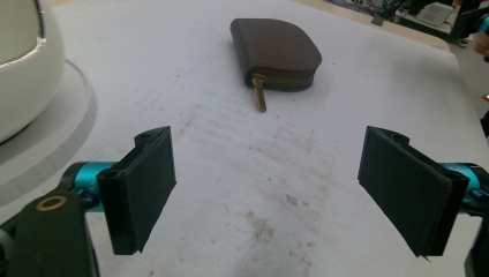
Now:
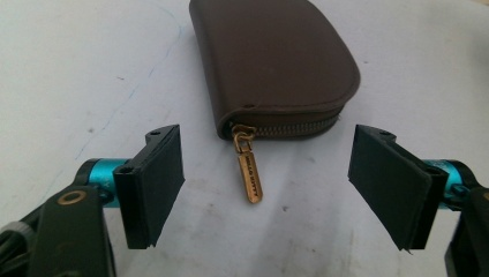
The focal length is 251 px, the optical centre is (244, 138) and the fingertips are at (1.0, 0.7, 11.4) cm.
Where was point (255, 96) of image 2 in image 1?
[265, 59]
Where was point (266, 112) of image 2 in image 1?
[271, 67]
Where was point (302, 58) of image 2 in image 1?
[292, 48]
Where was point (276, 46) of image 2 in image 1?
[277, 42]
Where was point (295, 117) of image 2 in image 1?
[286, 73]
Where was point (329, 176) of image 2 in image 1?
[303, 113]
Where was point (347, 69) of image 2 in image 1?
[315, 54]
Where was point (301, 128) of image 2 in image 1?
[290, 80]
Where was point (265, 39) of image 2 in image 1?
[272, 39]
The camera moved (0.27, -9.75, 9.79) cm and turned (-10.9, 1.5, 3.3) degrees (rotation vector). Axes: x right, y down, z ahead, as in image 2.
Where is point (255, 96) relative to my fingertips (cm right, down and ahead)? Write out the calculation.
In image 1: (265, 59)
Lens distortion: small
Corrected for the turn = (265, 59) rotated by (10.9, -1.5, -3.3) degrees = (253, 2)
Shift in y = 2 − 96 = -94 px
Pixels from centre = 2 − 138 = -136 px
Depth = (focal length × move down − pixels from centre × move ahead) ÷ shift = (251 × (-9.75) − (-136) × 9.79) ÷ (-94) = (-2447.25 − (-1331.44)) ÷ (-94) = -1115.81 ÷ (-94) = 11.9 cm
Right of the camera = (x − centre x) × depth ÷ focal length = (255 − 244) × 11.9 ÷ 251 = 0.5 cm
Down from the camera = (y − centre y) × depth ÷ focal length = (96 − 138) × 11.9 ÷ 251 = -2.0 cm
Offset = (right, down, depth) − fingertips = (0.5, -2.0, 11.9) − (1.0, 0.7, 11.4) = (-0.5, -2.7, 0.5) cm
Between the fingers? no
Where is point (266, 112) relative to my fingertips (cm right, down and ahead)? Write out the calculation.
In image 1: (271, 67)
Lens distortion: small
Corrected for the turn = (271, 67) rotated by (10.9, -1.5, -3.3) degrees = (260, 11)
Shift in y = 11 − 112 = -101 px
Pixels from centre = 11 − 138 = -127 px
Depth = (focal length × move down − pixels from centre × move ahead) ÷ shift = (251 × (-9.75) − (-127) × 9.79) ÷ (-101) = (-2447.25 − (-1243.33)) ÷ (-101) = -1203.92 ÷ (-101) = 11.9 cm
Right of the camera = (x − centre x) × depth ÷ focal length = (266 − 244) × 11.9 ÷ 251 = 1.0 cm
Down from the camera = (y − centre y) × depth ÷ focal length = (112 − 138) × 11.9 ÷ 251 = -1.2 cm
Offset = (right, down, depth) − fingertips = (1.0, -1.2, 11.9) − (1.0, 0.7, 11.4) = (0.0, -1.9, 0.5) cm
Between the fingers? maybe
